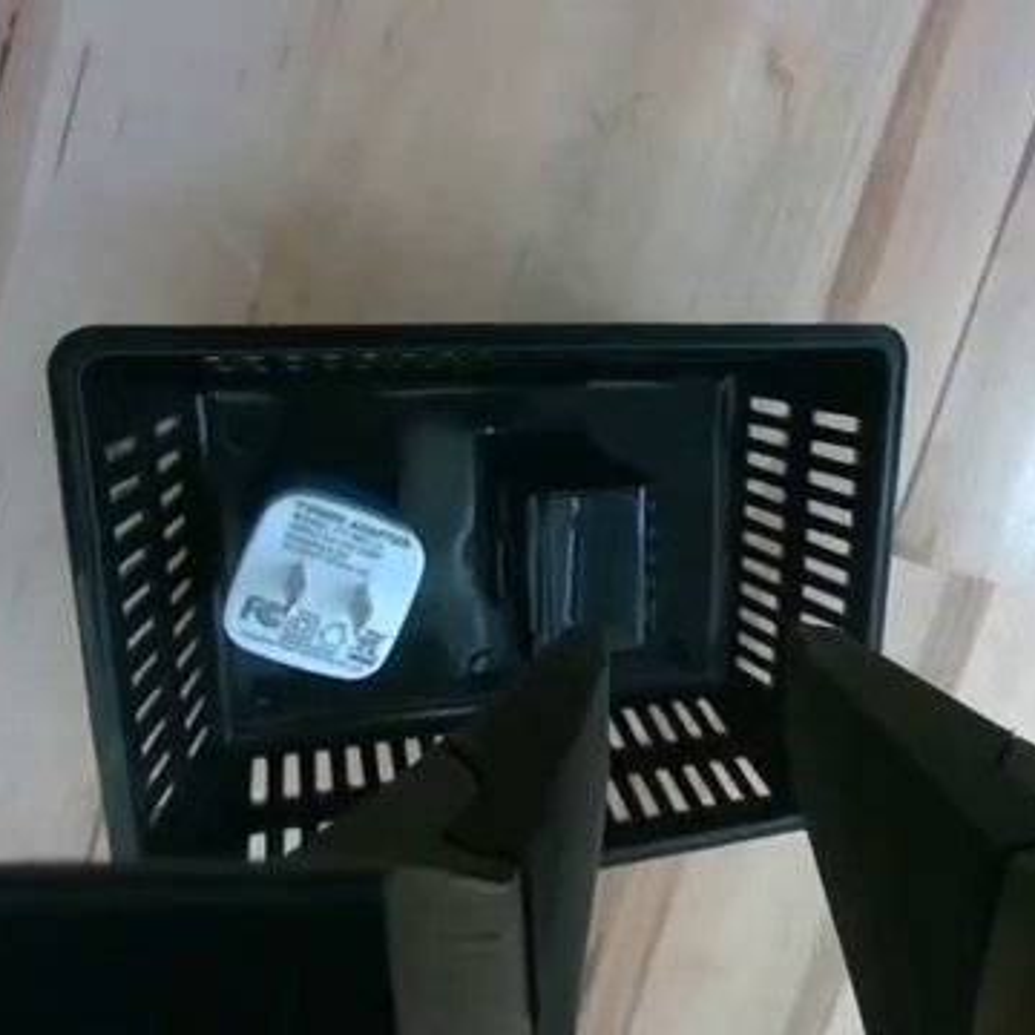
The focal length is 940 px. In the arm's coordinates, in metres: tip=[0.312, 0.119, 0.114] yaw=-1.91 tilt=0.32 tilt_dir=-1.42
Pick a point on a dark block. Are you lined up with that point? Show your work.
Dark block: at (579, 556)
Going straight down, the gripper lands at: (544, 506)
Offset right in the picture ~ 0.007 m
Offset up in the picture ~ -0.012 m
Picture right, in the arm's axes = (cos(yaw), sin(yaw)) = (cos(-1.91), sin(-1.91)) = (-0.333, -0.943)
Picture up, in the arm's axes = (-sin(yaw), cos(yaw)) = (0.943, -0.333)
Move = offset right * picture right + offset up * picture up = 0.007 * (-0.333, -0.943) + (-0.012) * (0.943, -0.333) = (-0.014, -0.003) m
New position = tip + move = (0.312, 0.119) + (-0.014, -0.003) = (0.298, 0.116) m
Distance to move = sqrt((-0.014)**2 + (-0.003)**2) = 0.014 m
Lined up (within 0.02 m)? 0.014 < 0.02, so yes
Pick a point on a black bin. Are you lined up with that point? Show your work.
Black bin: at (119, 579)
Going straight down, the gripper lands at: (544, 506)
Offset right in the picture ~ -0.080 m
Offset up in the picture ~ -0.004 m
Picture right, in the arm's axes = (cos(yaw), sin(yaw)) = (cos(-1.91), sin(-1.91)) = (-0.333, -0.943)
Picture up, in the arm's axes = (-sin(yaw), cos(yaw)) = (0.943, -0.333)
Move = offset right * picture right + offset up * picture up = -0.080 * (-0.333, -0.943) + (-0.004) * (0.943, -0.333) = (0.023, 0.077) m
New position = tip + move = (0.312, 0.119) + (0.023, 0.077) = (0.335, 0.196) m
Distance to move = sqrt(0.023**2 + 0.077**2) = 0.080 m
Lined up (within 0.02 m)? 0.080 >= 0.02, so no
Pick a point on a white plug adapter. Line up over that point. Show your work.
White plug adapter: at (323, 585)
Going straight down, the gripper lands at: (544, 506)
Offset right in the picture ~ -0.048 m
Offset up in the picture ~ -0.009 m
Picture right, in the arm's axes = (cos(yaw), sin(yaw)) = (cos(-1.91), sin(-1.91)) = (-0.333, -0.943)
Picture up, in the arm's axes = (-sin(yaw), cos(yaw)) = (0.943, -0.333)
Move = offset right * picture right + offset up * picture up = -0.048 * (-0.333, -0.943) + (-0.009) * (0.943, -0.333) = (0.007, 0.048) m
New position = tip + move = (0.312, 0.119) + (0.007, 0.048) = (0.319, 0.167) m
Distance to move = sqrt(0.007**2 + 0.048**2) = 0.049 m
Lined up before the move (within 0.02 m)? 0.049 >= 0.02, so no
